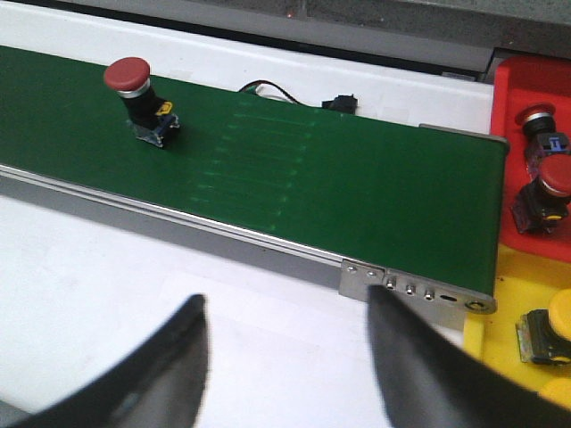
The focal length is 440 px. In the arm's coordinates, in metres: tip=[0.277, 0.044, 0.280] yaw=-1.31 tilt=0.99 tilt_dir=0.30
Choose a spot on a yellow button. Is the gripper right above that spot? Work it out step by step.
Yellow button: at (559, 305)
Going straight down, the gripper lands: below the picture
Error right in the picture ≈ 0.169 m
Error up in the picture ≈ 0.075 m
Picture right, in the arm's axes = (cos(yaw), sin(yaw)) = (cos(-1.31), sin(-1.31)) = (0.258, -0.966)
Picture up, in the arm's axes = (-sin(yaw), cos(yaw)) = (0.966, 0.258)
Move = error right · picture right + error up · picture up = 0.169 · (0.258, -0.966) + 0.075 · (0.966, 0.258) = (0.116, -0.144) m
Target = tip + move = (0.277, 0.044) + (0.116, -0.144) = (0.393, -0.100) m
Distance to move = √(0.116² + (-0.144)²) = 0.185 m
Lined up (within 0.02 m)? 0.185 ≥ 0.02, so no
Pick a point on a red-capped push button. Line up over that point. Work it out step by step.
Red-capped push button: at (126, 75)
Going straight down, the gripper lands: below the picture
Error right in the picture ≈ -0.135 m
Error up in the picture ≈ 0.250 m
Picture right, in the arm's axes = (cos(yaw), sin(yaw)) = (cos(-1.31), sin(-1.31)) = (0.258, -0.966)
Picture up, in the arm's axes = (-sin(yaw), cos(yaw)) = (0.966, 0.258)
Move = error right · picture right + error up · picture up = -0.135 · (0.258, -0.966) + 0.250 · (0.966, 0.258) = (0.207, 0.195) m
Target = tip + move = (0.277, 0.044) + (0.207, 0.195) = (0.484, 0.239) m
Distance to move = √(0.207² + 0.195²) = 0.284 m
Lined up to begin with (within 0.02 m)? 0.284 ≥ 0.02, so no
